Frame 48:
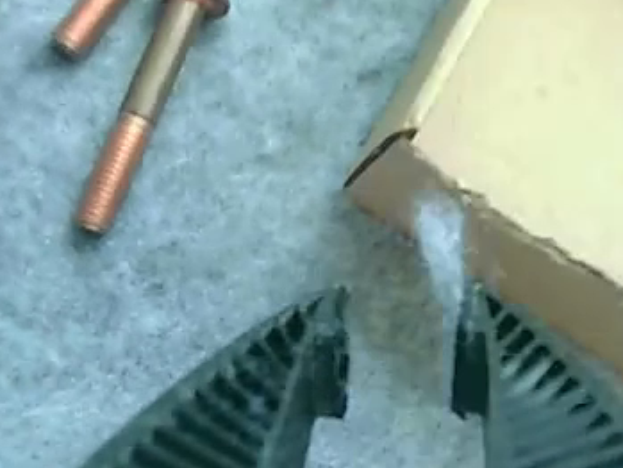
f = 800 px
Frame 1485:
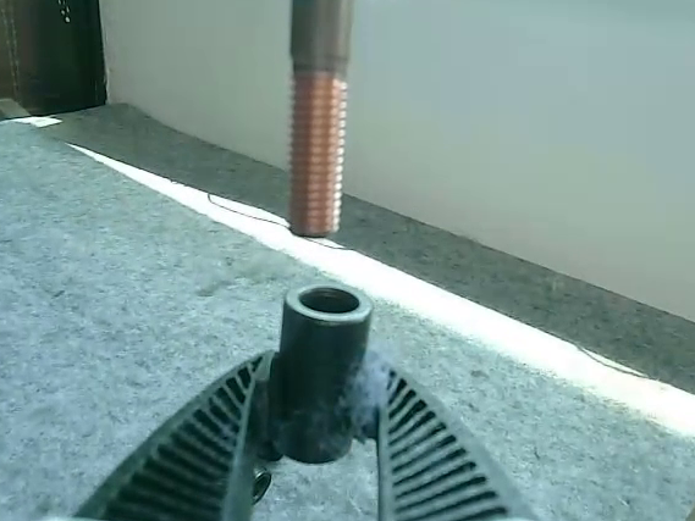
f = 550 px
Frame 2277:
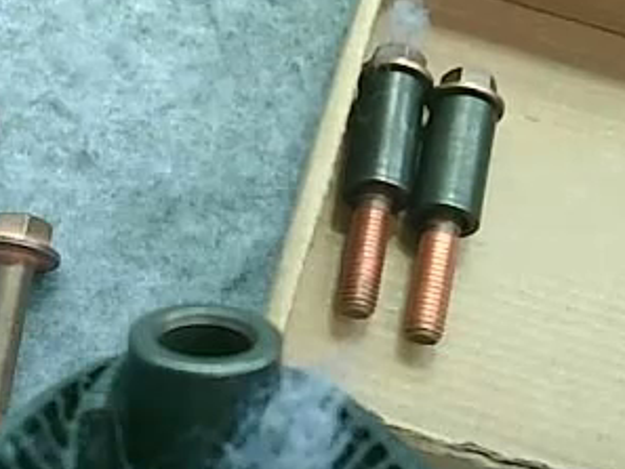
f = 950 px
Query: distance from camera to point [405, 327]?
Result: around 0.232 m
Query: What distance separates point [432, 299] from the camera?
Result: around 0.232 m
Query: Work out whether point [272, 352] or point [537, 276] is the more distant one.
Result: point [537, 276]
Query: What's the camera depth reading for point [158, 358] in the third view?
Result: around 0.109 m
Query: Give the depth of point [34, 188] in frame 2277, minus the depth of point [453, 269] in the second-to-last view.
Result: -0.222 m
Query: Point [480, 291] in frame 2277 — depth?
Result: around 0.245 m
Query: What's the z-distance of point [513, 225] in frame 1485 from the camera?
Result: around 0.485 m
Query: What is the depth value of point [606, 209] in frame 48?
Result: around 0.238 m
